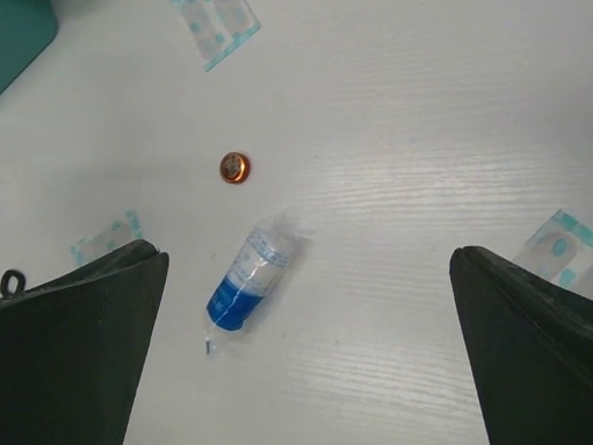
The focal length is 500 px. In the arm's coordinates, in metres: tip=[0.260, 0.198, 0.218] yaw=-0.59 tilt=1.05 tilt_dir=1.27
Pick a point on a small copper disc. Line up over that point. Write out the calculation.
Small copper disc: at (233, 165)
Spot straight below the gripper: (448, 255)
Offset right in the picture ≈ -0.170 m
Offset up in the picture ≈ 0.072 m
Picture right, in the arm's axes = (cos(yaw), sin(yaw)) = (cos(-0.59), sin(-0.59)) = (0.831, -0.556)
Picture up, in the arm's axes = (-sin(yaw), cos(yaw)) = (0.556, 0.831)
Move = offset right × picture right + offset up × picture up = -0.170 × (0.831, -0.556) + 0.072 × (0.556, 0.831) = (-0.101, 0.154) m
Target = tip + move = (0.260, 0.198) + (-0.101, 0.154) = (0.159, 0.352) m
Distance to move = √((-0.101)² + 0.154²) = 0.184 m
Lined up already (within 0.02 m)? 0.184 ≥ 0.02, so no
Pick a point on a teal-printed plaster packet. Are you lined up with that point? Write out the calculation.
Teal-printed plaster packet: at (210, 0)
Spot straight below the gripper: (448, 255)
Offset right in the picture ≈ -0.203 m
Offset up in the picture ≈ 0.225 m
Picture right, in the arm's axes = (cos(yaw), sin(yaw)) = (cos(-0.59), sin(-0.59)) = (0.831, -0.556)
Picture up, in the arm's axes = (-sin(yaw), cos(yaw)) = (0.556, 0.831)
Move = offset right × picture right + offset up × picture up = -0.203 × (0.831, -0.556) + 0.225 × (0.556, 0.831) = (-0.044, 0.300) m
Target = tip + move = (0.260, 0.198) + (-0.044, 0.300) = (0.216, 0.498) m
Distance to move = √((-0.044)² + 0.300²) = 0.303 m
Lined up (within 0.02 m)? 0.303 ≥ 0.02, so no
